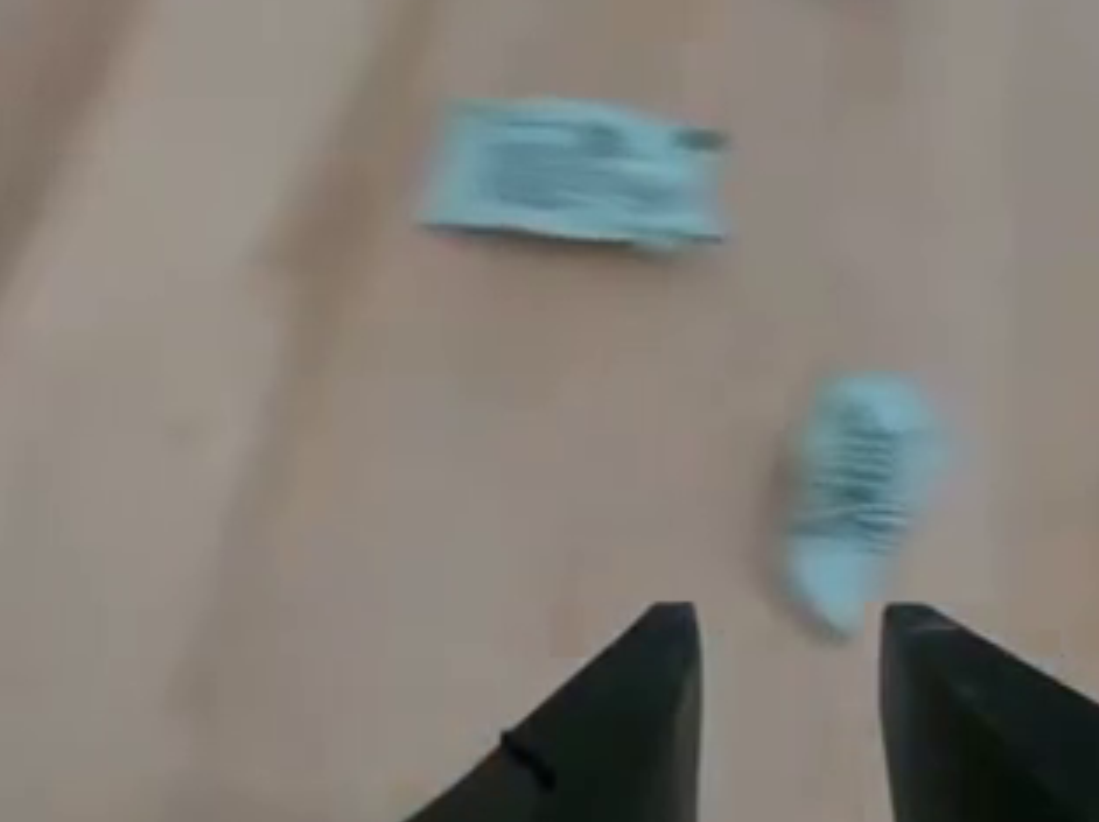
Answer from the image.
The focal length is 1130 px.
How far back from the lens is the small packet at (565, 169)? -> 0.218 metres
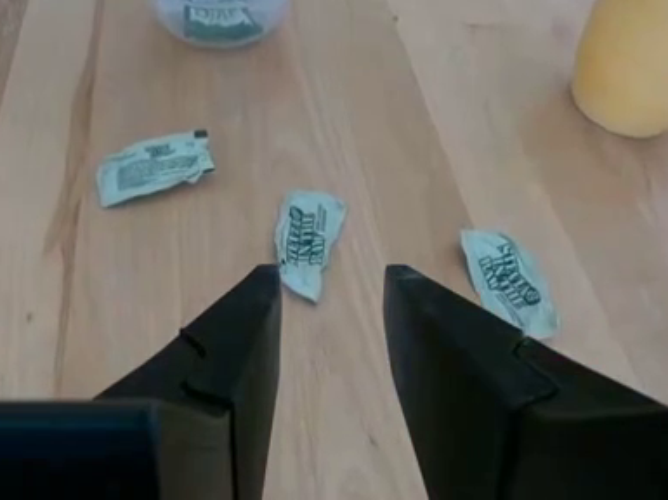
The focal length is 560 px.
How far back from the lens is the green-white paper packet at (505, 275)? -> 0.253 metres
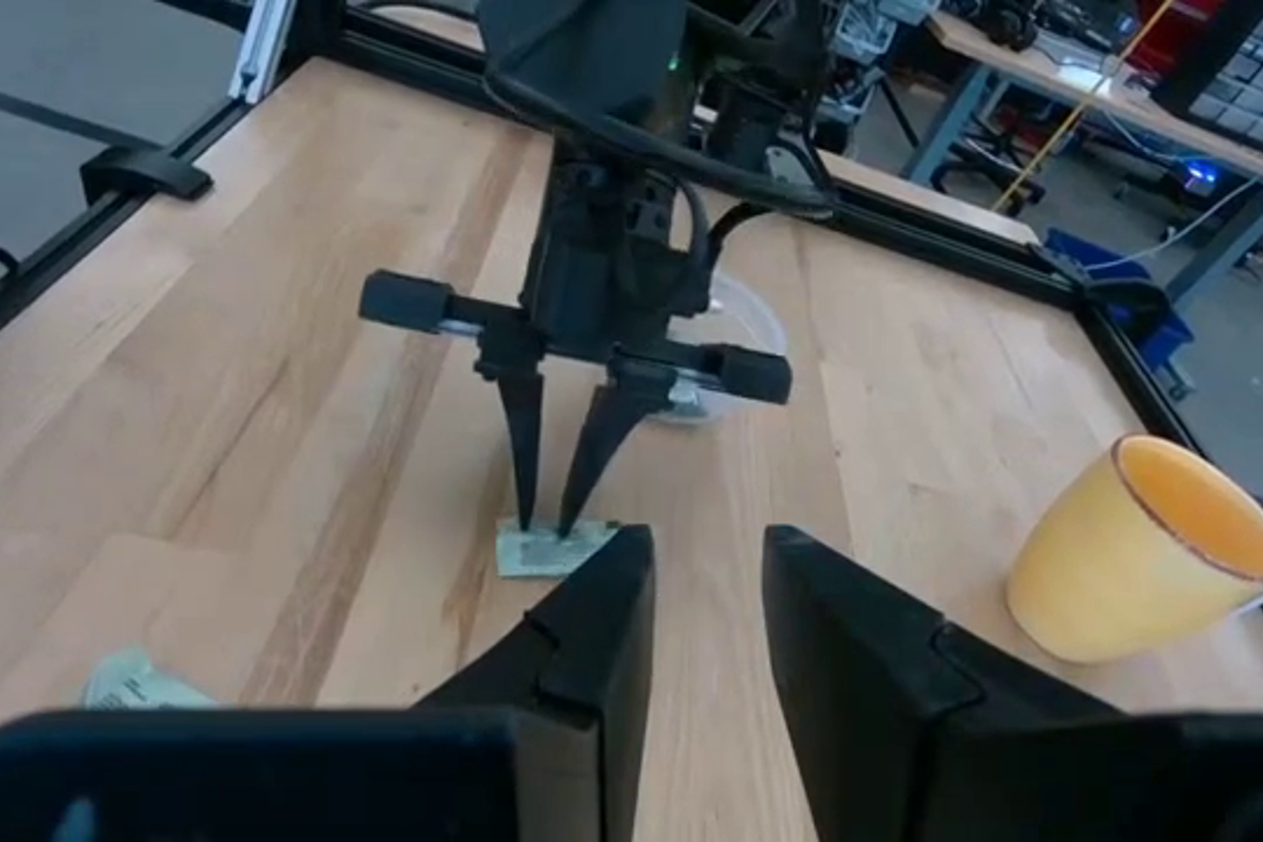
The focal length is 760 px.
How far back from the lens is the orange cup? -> 0.330 metres
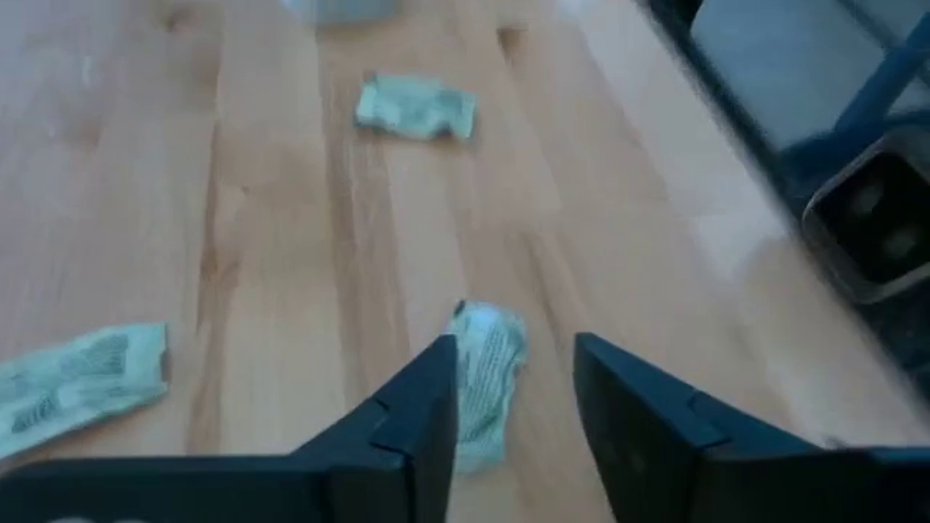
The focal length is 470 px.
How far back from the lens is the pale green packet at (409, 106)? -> 0.212 metres
